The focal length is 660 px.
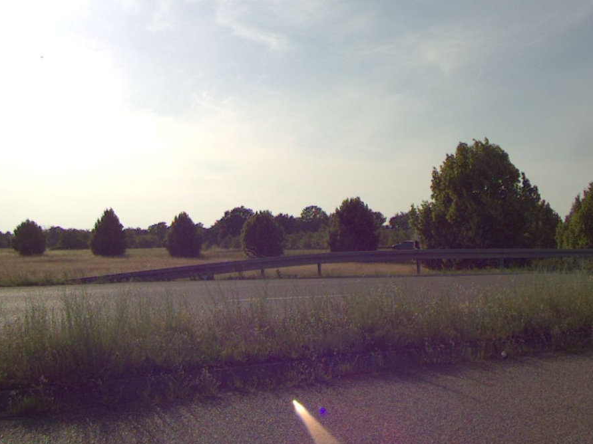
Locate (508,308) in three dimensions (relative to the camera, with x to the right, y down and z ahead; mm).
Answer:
(2746, 1093, 9078)

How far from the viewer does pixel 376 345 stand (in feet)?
24.1

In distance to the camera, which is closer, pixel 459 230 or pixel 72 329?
pixel 72 329

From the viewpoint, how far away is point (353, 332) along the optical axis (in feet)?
24.1

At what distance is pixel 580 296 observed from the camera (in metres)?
10.6

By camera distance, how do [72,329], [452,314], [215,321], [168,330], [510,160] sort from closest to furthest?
1. [72,329]
2. [168,330]
3. [215,321]
4. [452,314]
5. [510,160]

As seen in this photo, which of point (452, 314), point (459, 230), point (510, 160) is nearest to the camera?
point (452, 314)

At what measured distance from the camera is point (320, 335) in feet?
23.6

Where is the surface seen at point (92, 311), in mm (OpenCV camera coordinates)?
(-1994, 843, 6205)

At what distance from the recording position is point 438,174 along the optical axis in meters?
29.3

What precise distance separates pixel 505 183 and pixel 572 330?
2209cm

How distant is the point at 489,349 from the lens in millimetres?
8001

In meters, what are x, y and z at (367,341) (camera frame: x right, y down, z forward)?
(0.75, 1.26, 7.31)

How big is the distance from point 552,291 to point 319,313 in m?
4.11

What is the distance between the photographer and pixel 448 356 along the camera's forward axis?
24.8ft

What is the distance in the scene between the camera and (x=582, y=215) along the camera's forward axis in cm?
4350

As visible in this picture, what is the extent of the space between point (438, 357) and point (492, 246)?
17.8 meters

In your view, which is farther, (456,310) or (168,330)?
(456,310)

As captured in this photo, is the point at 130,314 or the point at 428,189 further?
the point at 428,189

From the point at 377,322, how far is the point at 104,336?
322 cm

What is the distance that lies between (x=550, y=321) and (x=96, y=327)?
6107mm

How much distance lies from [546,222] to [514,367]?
2563 inches

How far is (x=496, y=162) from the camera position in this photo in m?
29.4
